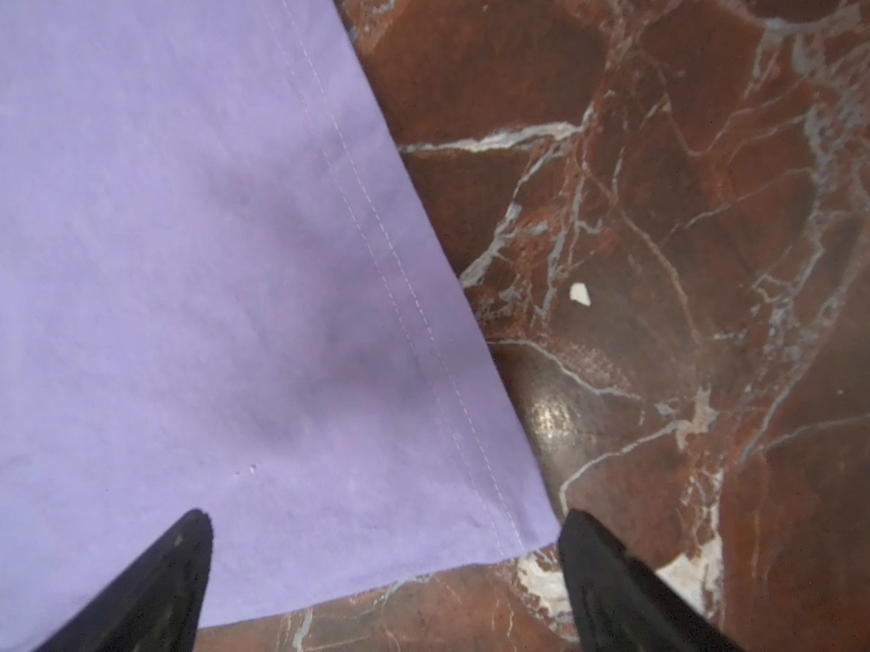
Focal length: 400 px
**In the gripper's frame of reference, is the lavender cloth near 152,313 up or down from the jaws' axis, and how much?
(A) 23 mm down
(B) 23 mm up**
B

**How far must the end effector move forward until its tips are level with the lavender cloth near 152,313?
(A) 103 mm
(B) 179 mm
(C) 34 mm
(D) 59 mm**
D

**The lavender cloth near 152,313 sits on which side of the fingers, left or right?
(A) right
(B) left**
B

